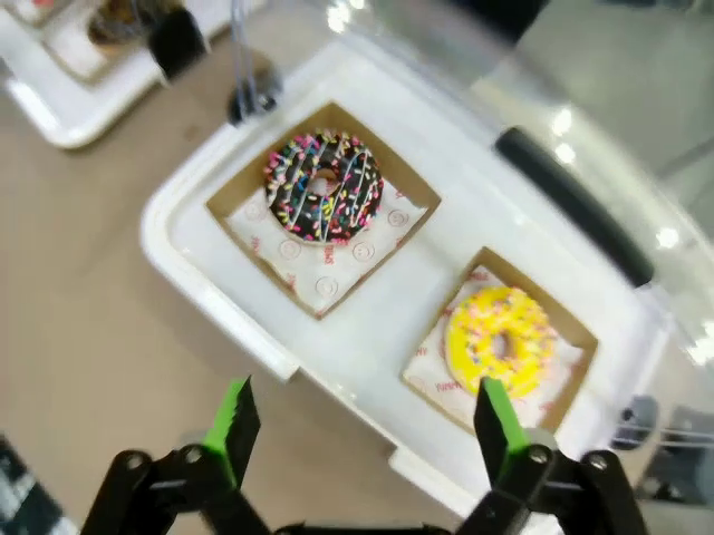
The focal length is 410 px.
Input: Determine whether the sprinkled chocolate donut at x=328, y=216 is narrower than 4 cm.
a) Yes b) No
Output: b
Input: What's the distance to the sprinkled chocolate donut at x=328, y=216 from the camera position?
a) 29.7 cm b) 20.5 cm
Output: a
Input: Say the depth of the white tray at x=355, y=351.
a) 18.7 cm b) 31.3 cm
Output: b
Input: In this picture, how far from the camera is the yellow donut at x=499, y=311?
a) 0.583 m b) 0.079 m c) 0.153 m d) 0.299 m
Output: d
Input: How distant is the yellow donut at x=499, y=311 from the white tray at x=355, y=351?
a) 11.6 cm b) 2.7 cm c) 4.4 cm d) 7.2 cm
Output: a
